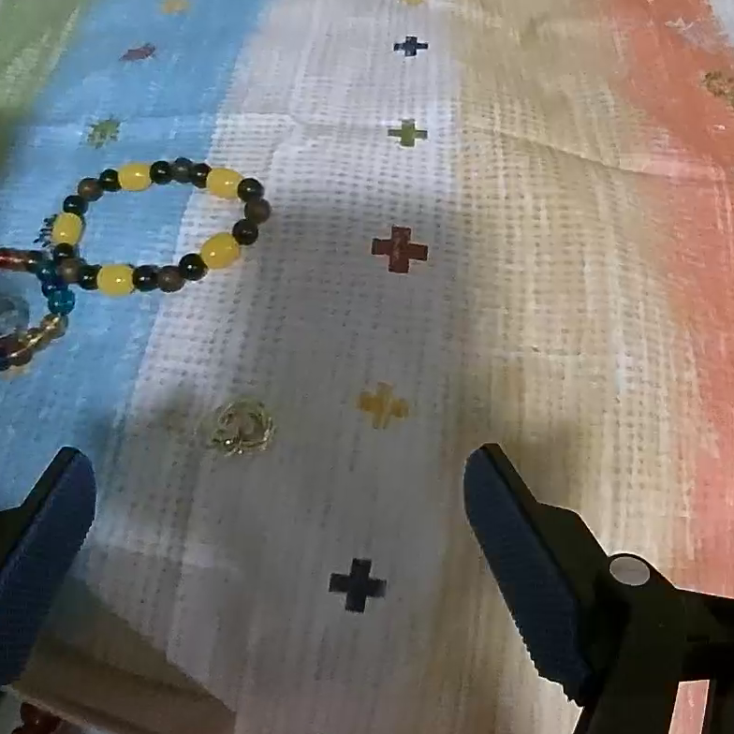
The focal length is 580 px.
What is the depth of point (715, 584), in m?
0.14
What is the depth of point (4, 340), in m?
0.21
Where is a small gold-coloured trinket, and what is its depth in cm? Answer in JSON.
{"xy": [242, 429], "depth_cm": 18.2}
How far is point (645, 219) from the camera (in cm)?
20.2
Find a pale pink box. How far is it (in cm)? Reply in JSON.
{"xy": [141, 731], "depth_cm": 9.1}
